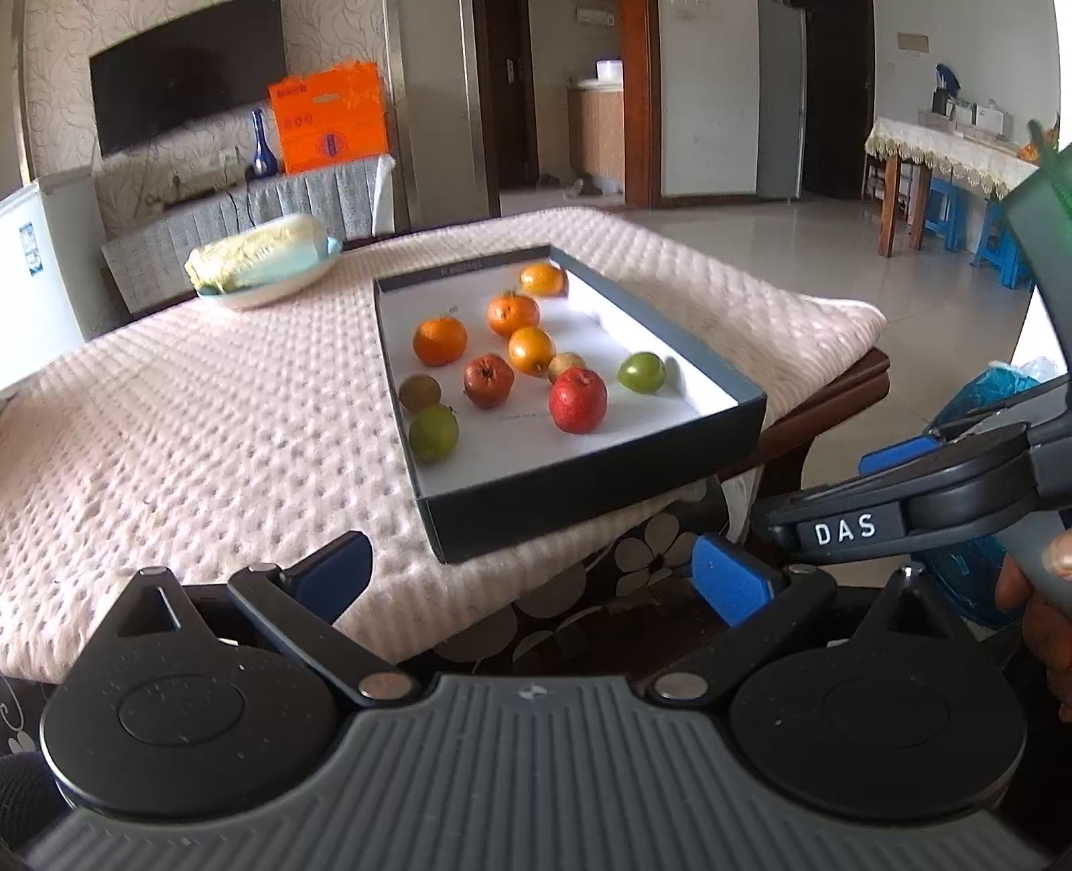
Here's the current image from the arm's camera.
> would the bright red apple travel farther from the camera or closer to it on its way to the cabbage?
farther
> If the dull red fruit seen at <488, 380> were picked up and set down at the cabbage, which way would it have moved across the image: left or right?
left
> Across the image, toward the cabbage, which way does the bright red apple need to go? Left or right?
left
> If the dark box lid were pushed to the cabbage, would it move closer to the viewer or farther from the viewer?
farther
> The dull red fruit seen at <488, 380> is the destination. Which way should the white quilted cover seen at <202, 429> be pushed: left or right?
right
